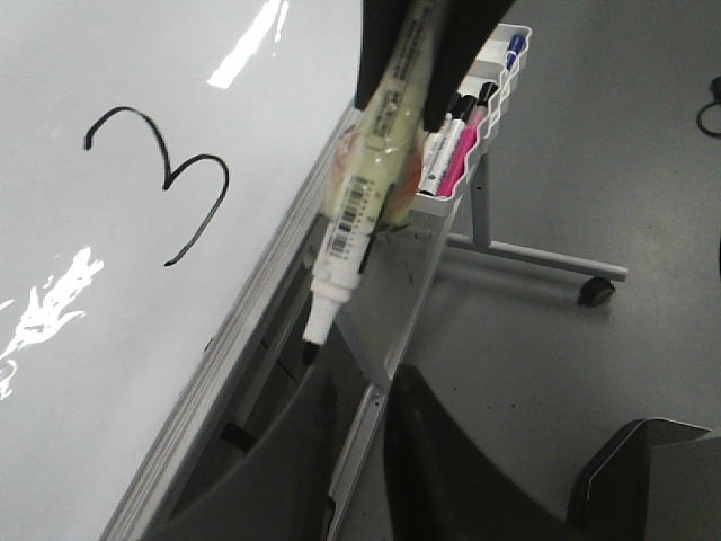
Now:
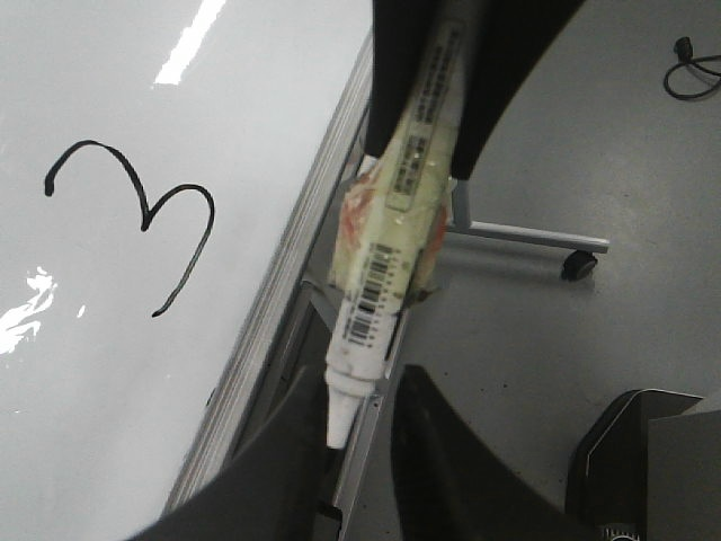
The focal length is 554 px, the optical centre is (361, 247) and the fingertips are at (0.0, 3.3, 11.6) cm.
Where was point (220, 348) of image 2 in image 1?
[222, 302]
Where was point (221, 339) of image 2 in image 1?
[224, 294]
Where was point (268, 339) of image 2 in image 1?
[266, 300]
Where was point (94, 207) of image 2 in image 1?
[124, 165]
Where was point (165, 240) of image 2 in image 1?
[182, 200]
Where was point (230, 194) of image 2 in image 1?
[244, 168]
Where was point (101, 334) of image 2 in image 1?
[118, 275]
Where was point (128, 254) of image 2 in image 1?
[149, 208]
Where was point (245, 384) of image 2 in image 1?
[240, 338]
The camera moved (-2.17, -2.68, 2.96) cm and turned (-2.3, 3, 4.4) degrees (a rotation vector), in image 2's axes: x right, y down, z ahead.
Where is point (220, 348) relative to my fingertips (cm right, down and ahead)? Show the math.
Match in image 1: (222, 302)
Lens distortion: small
With the camera's turn undone = (222, 302) rotated by (2.3, -3, -4.4) degrees = (195, 292)
Shift in y = 292 - 348 = -56 px
Pixels from centre = 292 - 247 = 45 px
Depth = (focal length · move down - pixels from centre · move ahead) / shift = (554 · (-2.68) - 45 · 2.96) / (-56) = (-1484.72 - 133.2) / (-56) = -1617.92 / (-56) = 28.9 cm
Right of the camera = (x - centre x) · depth / focal length = (220 - 361) · 28.9 / 554 = -7.4 cm
Down from the camera = (y - centre y) · depth / focal length = (348 - 247) · 28.9 / 554 = 5.3 cm
Offset = (right, down, depth) - fingertips = (-7.4, 5.3, 28.9) - (0.0, 3.3, 11.6) = (-7.4, 2.0, 17.3) cm
Between the fingers? no
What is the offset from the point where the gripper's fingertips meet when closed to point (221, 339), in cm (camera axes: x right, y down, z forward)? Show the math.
Match in image 1: (224, 294)
Lens distortion: small
With the camera's turn undone = (224, 294) rotated by (2.3, -3, -4.4) degrees = (196, 284)
Shift in y = 284 - 339 = -55 px
Pixels from centre = 284 - 247 = 37 px
Depth = (focal length · move down - pixels from centre · move ahead) / shift = (554 · (-2.68) - 37 · 2.96) / (-55) = (-1484.72 - 109.52) / (-55) = -1594.24 / (-55) = 29.0 cm
Right of the camera = (x - centre x) · depth / focal length = (221 - 361) · 29.0 / 554 = -7.3 cm
Down from the camera = (y - centre y) · depth / focal length = (339 - 247) · 29.0 / 554 = 4.8 cm
Offset = (right, down, depth) - fingertips = (-7.3, 4.8, 29.0) - (0.0, 3.3, 11.6) = (-7.3, 1.5, 17.4) cm
Between the fingers? no
